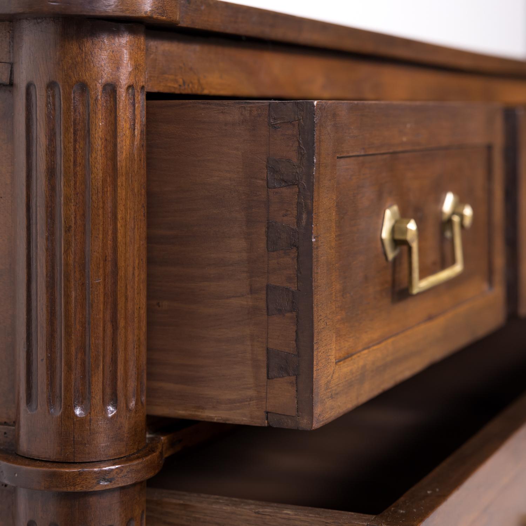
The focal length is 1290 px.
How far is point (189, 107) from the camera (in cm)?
63.6
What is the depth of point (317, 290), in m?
0.624
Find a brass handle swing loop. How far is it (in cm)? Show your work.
Location: (410, 238)
Edge pixels: (388, 260), (472, 215)
Size in the image = sqrt((472 - 388)**2 + (260 - 215)**2) = 95 px
Physical size ~ 5.3 cm
Depth = focal length * physical size / size in the image = 1290 * 5.3 / 95 = 72.0 cm
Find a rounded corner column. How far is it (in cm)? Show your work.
Location: (79, 257)
Edge pixels: (79, 21), (83, 522)
Size in the image = sqrt((83 - 79)**2 + (522 - 21)**2) = 501 px
Physical size ~ 23.8 cm
Depth = focal length * physical size / size in the image = 1290 * 23.8 / 501 = 61.3 cm
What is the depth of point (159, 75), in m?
0.653
